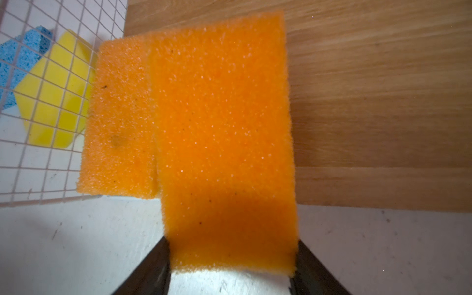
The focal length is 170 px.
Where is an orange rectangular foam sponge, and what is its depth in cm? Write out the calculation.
Location: (118, 170)
Edges: (116, 195), (127, 38)
Apparent span = √((127 − 116)² + (195 − 38)²) = 157 px
Physical span ≈ 11.4 cm
Depth = focal length × physical span ÷ apparent span = 170 × 11.4 ÷ 157 = 12.3 cm
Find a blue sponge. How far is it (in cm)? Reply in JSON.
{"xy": [35, 40], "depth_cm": 19.1}
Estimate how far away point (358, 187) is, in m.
0.098
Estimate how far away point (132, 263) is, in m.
0.137
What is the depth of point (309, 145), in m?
0.108
